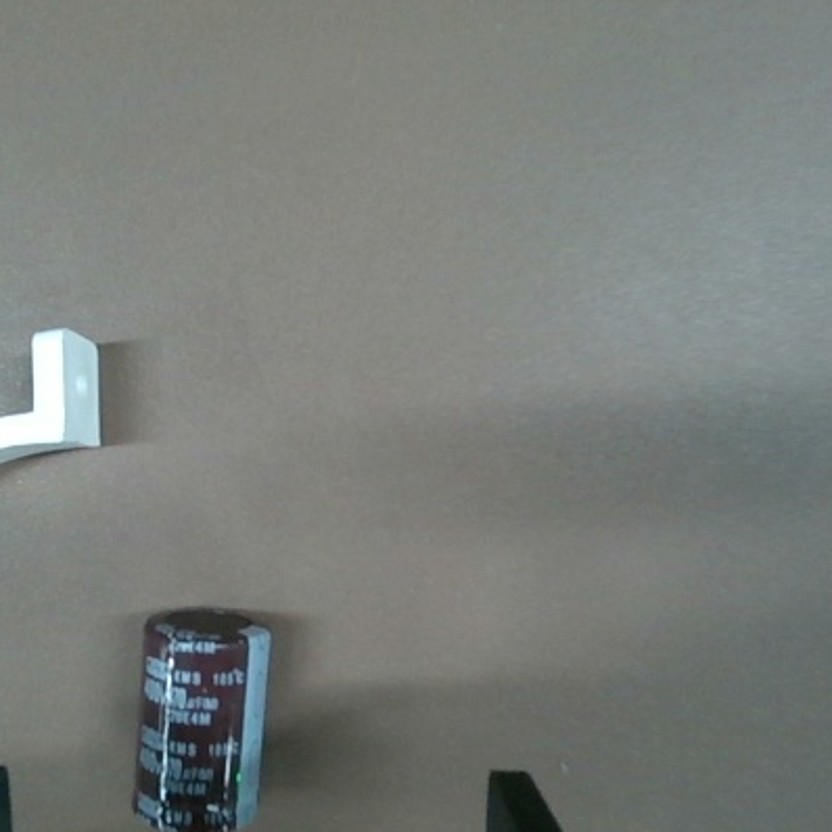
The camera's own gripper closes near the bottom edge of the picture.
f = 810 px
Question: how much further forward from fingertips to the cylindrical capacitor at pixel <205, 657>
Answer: About 17 mm

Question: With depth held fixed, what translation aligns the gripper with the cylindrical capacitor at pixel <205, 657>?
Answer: Left by 10 mm and up by 28 mm

